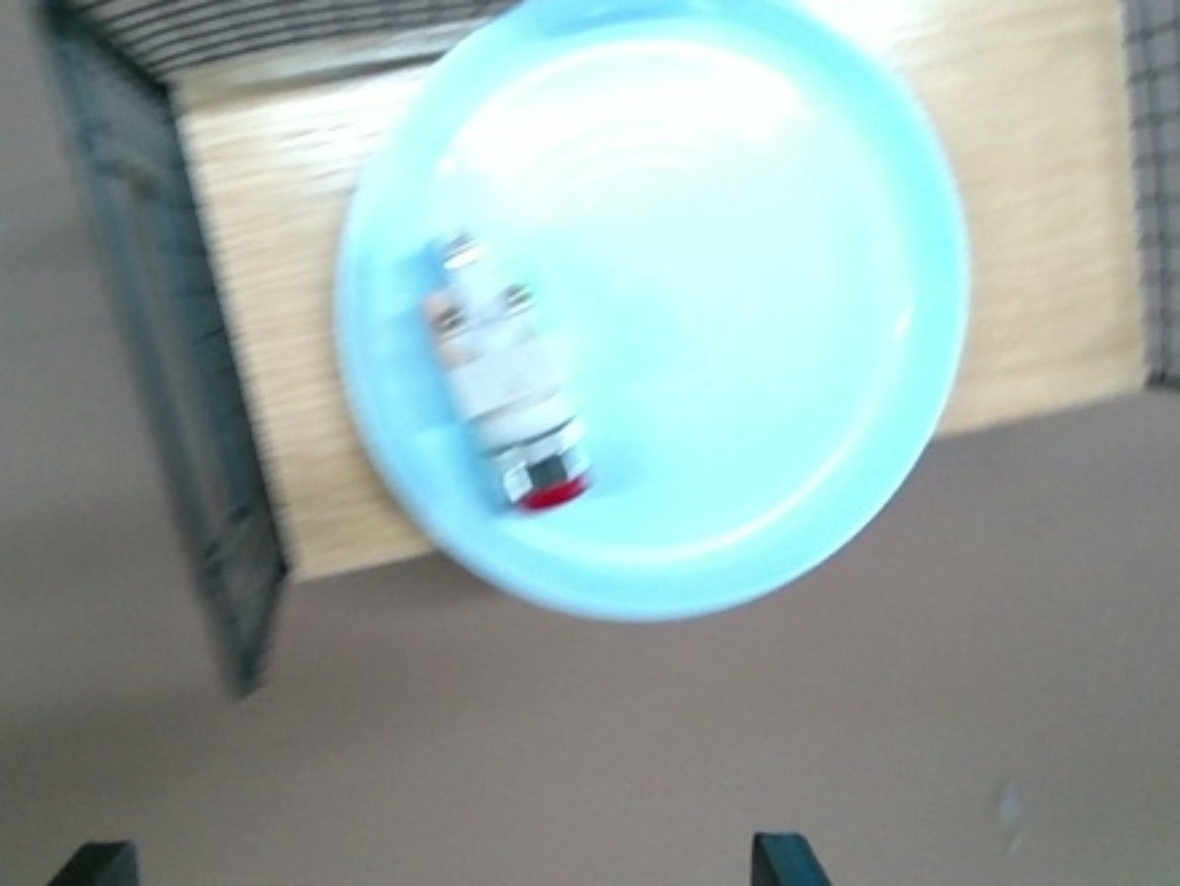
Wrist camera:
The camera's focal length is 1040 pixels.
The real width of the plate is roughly 18.3 cm.
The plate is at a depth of 31.0 cm.
